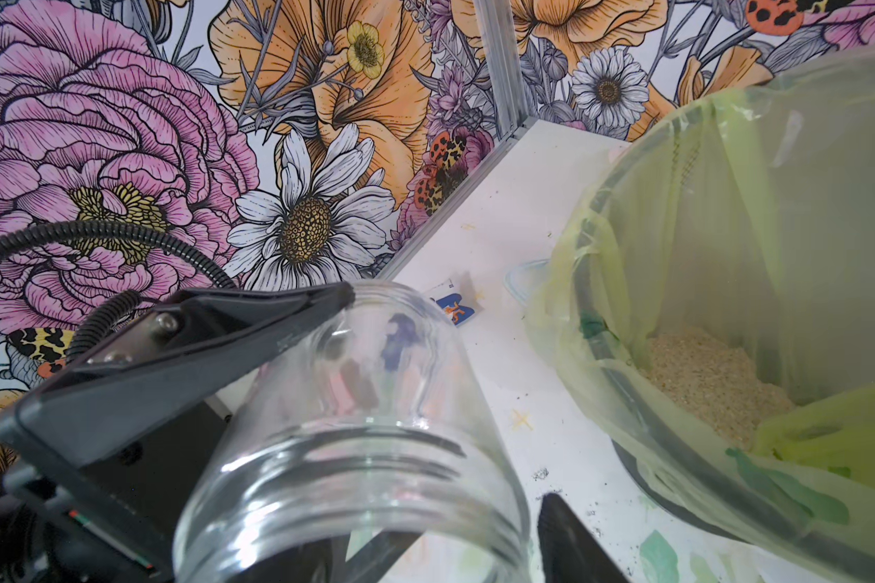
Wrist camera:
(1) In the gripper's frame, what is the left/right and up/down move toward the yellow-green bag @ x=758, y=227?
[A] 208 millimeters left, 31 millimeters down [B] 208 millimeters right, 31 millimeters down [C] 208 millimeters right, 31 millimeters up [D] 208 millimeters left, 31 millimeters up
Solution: C
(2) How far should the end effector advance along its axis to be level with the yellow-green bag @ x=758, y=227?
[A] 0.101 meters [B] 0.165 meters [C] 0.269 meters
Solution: B
